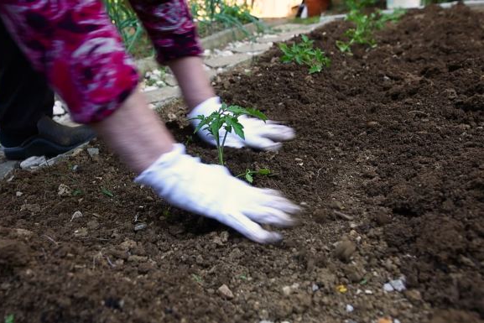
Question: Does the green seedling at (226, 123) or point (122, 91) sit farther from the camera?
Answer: The green seedling at (226, 123)

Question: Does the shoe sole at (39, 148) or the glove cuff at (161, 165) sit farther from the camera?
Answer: The shoe sole

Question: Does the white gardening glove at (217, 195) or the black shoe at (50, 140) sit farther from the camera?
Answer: The black shoe

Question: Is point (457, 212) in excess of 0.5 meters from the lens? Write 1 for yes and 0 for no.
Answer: 1

